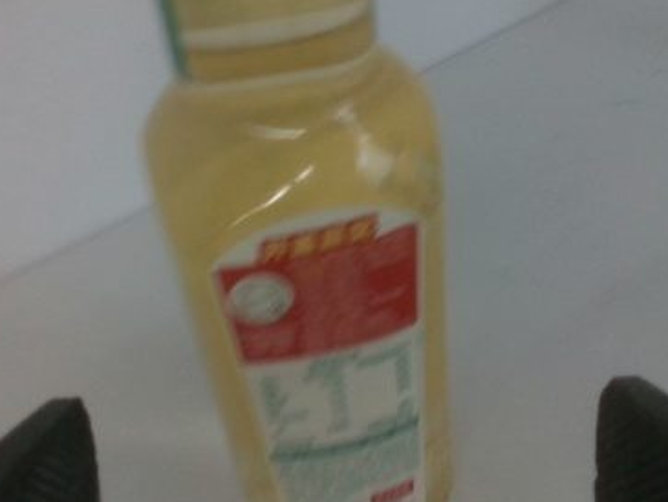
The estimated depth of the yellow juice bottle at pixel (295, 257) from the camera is 15.6 centimetres.
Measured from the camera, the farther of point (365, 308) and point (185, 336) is point (185, 336).
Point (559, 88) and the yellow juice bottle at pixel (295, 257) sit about 31.3 centimetres from each other.
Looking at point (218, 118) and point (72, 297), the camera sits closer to point (218, 118).
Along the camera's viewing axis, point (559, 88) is 43.1 centimetres out.
